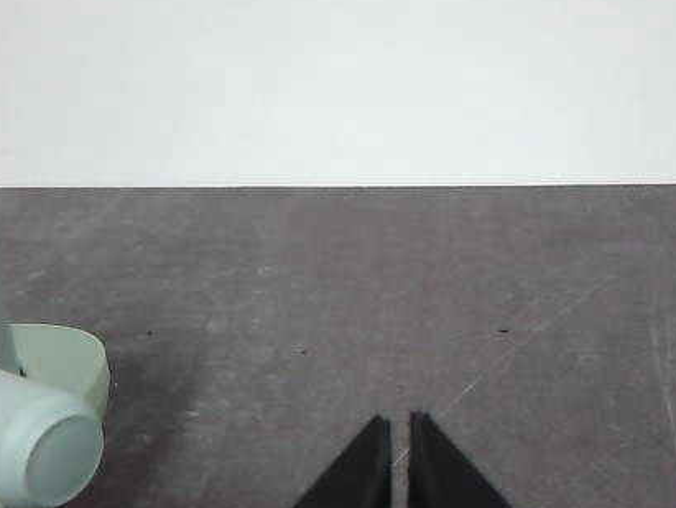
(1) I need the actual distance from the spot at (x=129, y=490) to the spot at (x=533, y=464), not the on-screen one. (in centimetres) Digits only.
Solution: 18.8
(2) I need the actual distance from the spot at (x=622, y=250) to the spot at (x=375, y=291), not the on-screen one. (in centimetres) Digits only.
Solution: 20.5
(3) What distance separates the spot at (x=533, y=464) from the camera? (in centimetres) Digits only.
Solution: 34.6
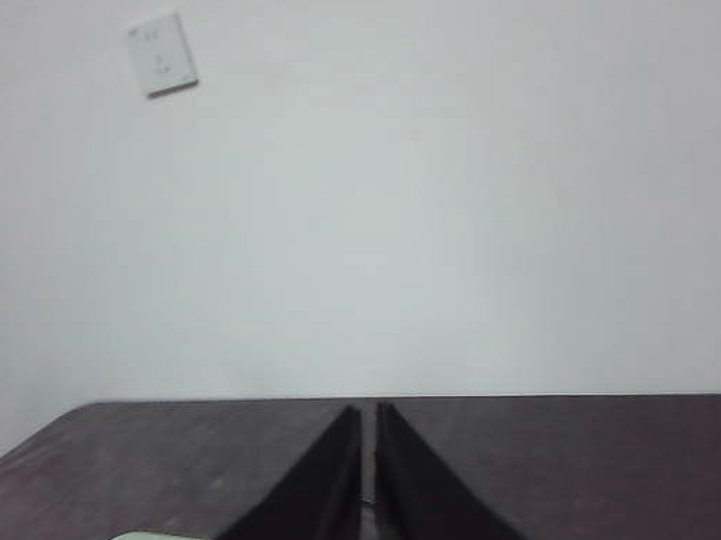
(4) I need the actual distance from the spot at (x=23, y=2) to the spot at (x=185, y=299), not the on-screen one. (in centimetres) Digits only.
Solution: 46.7
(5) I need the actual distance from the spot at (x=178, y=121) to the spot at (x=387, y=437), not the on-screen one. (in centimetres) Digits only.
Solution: 82.9
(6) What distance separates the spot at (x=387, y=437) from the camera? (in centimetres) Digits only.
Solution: 10.5
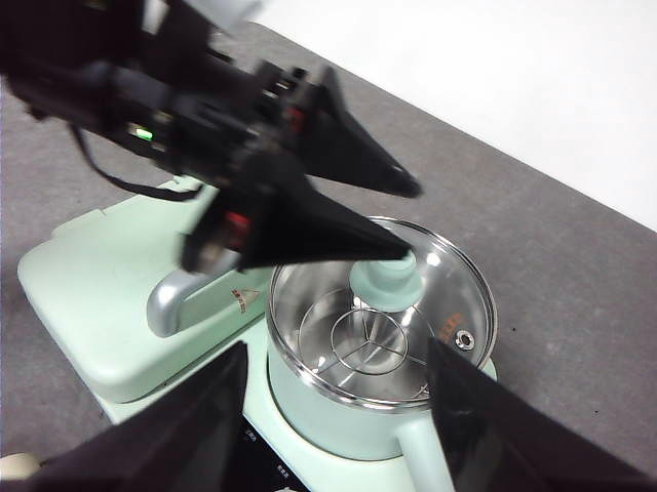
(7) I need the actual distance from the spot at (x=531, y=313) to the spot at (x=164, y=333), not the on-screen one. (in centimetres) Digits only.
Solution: 37.6
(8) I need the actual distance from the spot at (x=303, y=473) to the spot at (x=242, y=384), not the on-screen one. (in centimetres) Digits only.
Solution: 23.7
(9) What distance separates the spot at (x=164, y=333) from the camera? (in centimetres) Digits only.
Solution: 33.8
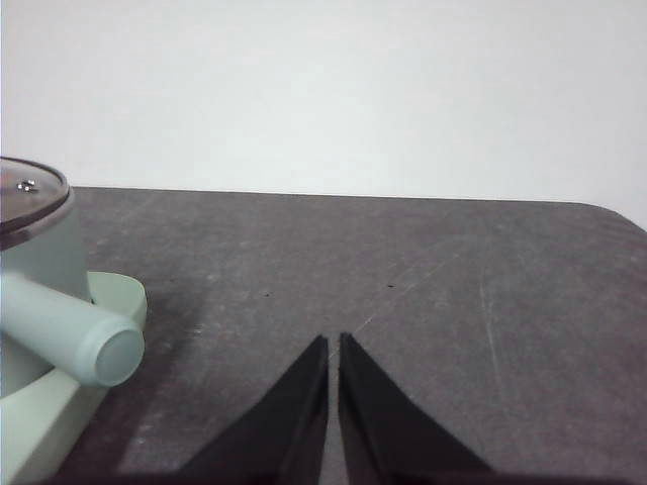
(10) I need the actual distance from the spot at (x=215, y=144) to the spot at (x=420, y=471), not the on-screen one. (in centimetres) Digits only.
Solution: 69.6
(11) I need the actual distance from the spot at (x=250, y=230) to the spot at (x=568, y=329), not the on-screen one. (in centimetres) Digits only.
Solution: 37.7
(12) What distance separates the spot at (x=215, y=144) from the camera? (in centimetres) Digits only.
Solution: 70.9
